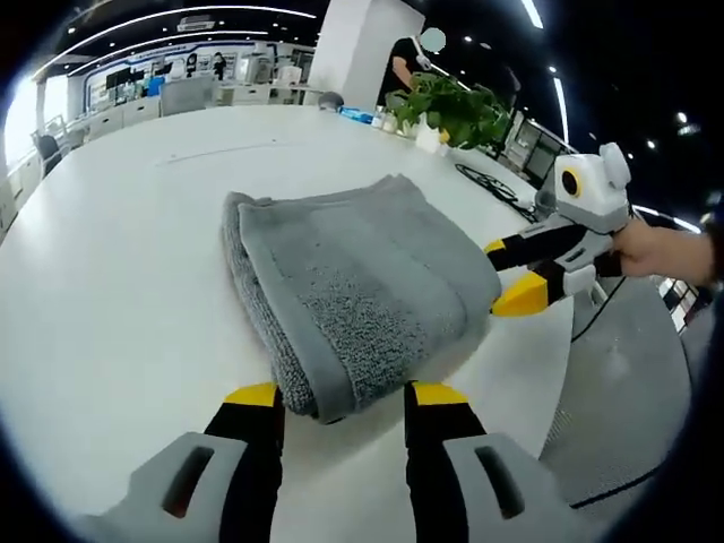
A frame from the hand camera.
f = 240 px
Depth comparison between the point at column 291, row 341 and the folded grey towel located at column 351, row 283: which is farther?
folded grey towel located at column 351, row 283
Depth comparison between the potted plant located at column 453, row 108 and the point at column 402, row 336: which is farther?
potted plant located at column 453, row 108
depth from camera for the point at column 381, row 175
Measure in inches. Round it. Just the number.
15
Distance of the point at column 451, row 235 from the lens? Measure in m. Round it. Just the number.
0.19
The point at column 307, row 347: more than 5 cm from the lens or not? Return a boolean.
true
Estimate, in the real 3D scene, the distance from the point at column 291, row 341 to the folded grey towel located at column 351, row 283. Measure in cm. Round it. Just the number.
5
